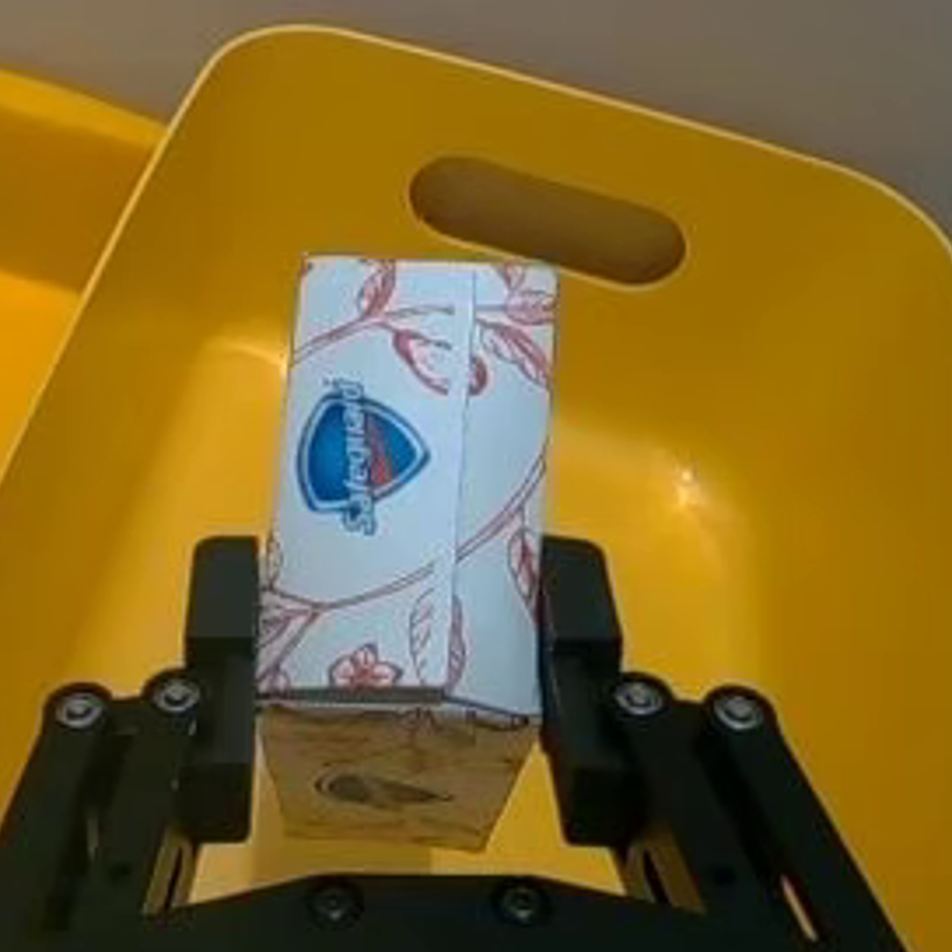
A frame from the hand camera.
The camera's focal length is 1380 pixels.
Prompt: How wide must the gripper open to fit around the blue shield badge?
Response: Close to 1.3 cm.

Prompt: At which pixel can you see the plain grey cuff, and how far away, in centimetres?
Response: I'd need a view that shows the plain grey cuff, and this one doesn't.

